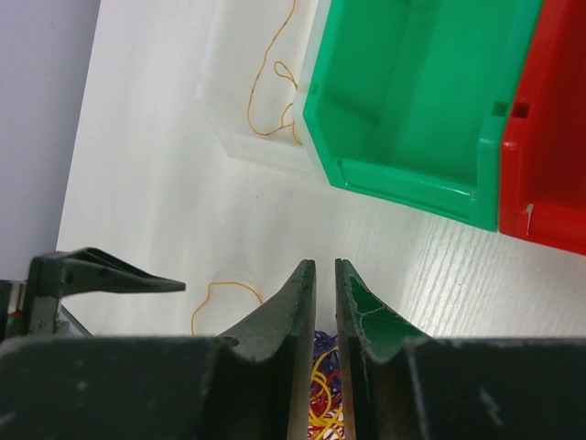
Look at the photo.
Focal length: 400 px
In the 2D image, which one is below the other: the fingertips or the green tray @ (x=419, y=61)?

the fingertips

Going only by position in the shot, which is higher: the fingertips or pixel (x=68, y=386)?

the fingertips

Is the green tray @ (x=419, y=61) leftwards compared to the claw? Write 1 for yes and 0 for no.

0

